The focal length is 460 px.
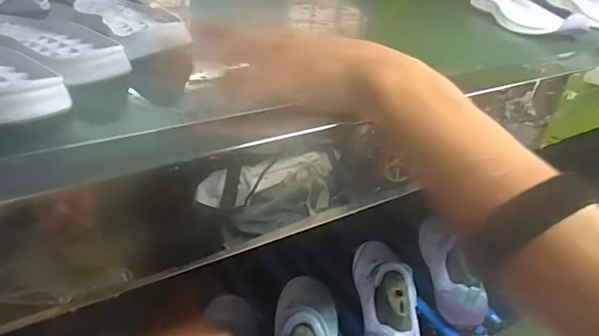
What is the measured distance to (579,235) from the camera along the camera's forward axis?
201 millimetres

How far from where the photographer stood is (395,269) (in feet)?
1.95

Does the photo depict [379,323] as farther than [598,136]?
No

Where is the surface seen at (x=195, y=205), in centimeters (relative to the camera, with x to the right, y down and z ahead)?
(-13.5, 4.9, 59.3)

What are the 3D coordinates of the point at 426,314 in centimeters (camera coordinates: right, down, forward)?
(18.2, 21.0, 65.9)

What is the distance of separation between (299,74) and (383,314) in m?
0.36

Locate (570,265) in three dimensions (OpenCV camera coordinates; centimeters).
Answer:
(11.8, 4.2, 19.9)

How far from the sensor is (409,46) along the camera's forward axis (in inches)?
50.48

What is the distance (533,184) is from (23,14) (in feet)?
1.78

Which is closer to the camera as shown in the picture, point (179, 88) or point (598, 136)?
point (179, 88)

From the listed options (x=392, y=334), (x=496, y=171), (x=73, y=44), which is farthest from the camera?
(x=392, y=334)

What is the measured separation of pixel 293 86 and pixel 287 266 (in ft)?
1.57

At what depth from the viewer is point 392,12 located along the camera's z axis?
128.4cm

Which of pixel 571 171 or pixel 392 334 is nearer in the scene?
pixel 392 334

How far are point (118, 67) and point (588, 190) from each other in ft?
3.13

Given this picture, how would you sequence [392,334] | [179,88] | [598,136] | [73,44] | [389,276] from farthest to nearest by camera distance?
[598,136], [389,276], [392,334], [179,88], [73,44]

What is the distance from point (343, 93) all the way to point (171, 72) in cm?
21.2

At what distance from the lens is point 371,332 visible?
1.840 ft

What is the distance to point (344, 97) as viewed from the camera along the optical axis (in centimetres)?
29.9

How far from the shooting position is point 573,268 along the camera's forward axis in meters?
0.20

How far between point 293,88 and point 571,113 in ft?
2.61

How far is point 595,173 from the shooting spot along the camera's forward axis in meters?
0.93

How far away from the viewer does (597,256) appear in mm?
195
